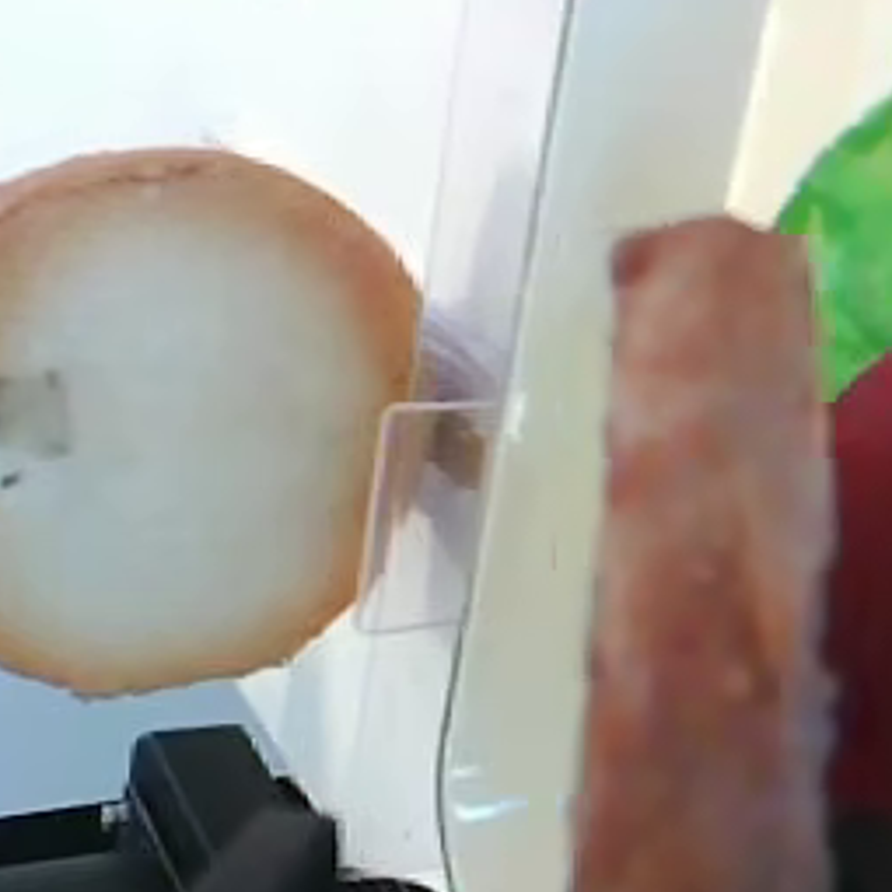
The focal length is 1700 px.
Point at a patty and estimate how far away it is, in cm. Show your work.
Pixel: (697, 802)
Edges: (575, 805), (826, 818)
Apparent size = √((826 - 575)² + (818 - 805)²) = 251 px
True size ≈ 1.6 cm
Depth = focal length × true size / apparent size = 1700 × 1.6 / 251 = 10.8 cm
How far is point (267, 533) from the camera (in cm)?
29.4
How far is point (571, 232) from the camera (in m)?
0.23
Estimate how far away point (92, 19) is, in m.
0.51
